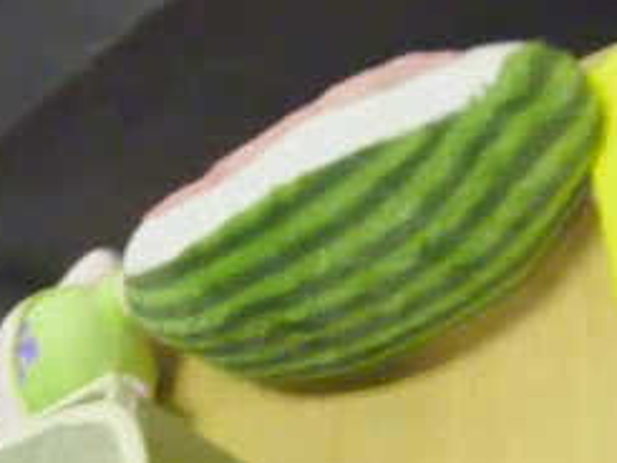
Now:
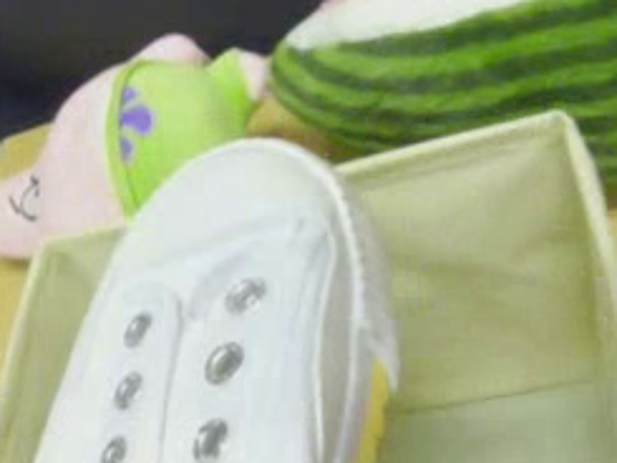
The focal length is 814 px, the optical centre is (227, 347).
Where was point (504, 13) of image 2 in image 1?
[205, 241]
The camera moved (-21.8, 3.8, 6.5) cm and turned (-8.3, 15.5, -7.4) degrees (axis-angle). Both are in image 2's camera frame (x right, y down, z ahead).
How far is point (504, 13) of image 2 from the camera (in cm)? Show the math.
In image 1: (205, 241)
Lens distortion: too large to triangulate
Estimated depth ≈ 29.9 cm
